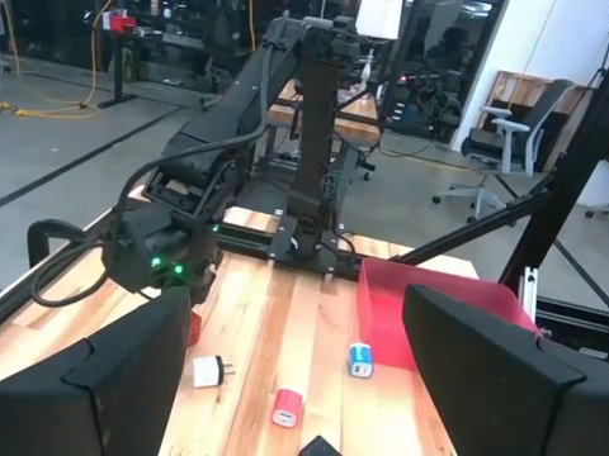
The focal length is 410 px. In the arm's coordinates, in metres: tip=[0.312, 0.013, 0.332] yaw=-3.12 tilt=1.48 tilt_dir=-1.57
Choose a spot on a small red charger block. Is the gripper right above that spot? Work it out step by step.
Small red charger block: pixel (286, 416)
Where the gripper would land: below the image
Gap right in the image ≈ 0.065 m
Gap up in the image ≈ 0.240 m
Image right, in the arm's axes = (cos(yaw), sin(yaw)) = (cos(-3.12), sin(-3.12)) = (-1.000, -0.022)
Image up, in the arm's axes = (-sin(yaw), cos(yaw)) = (0.022, -1.000)
Move = gap right × image right + gap up × image up = 0.065 × (-1.000, -0.022) + 0.240 × (0.022, -1.000) = (-0.060, -0.241) m
New position = tip + move = (0.312, 0.013) + (-0.060, -0.241) = (0.252, -0.228) m
Length of the move = √((-0.060)² + (-0.241)²) = 0.248 m
Lined up (within 0.02 m)? 0.248 ≥ 0.02, so no
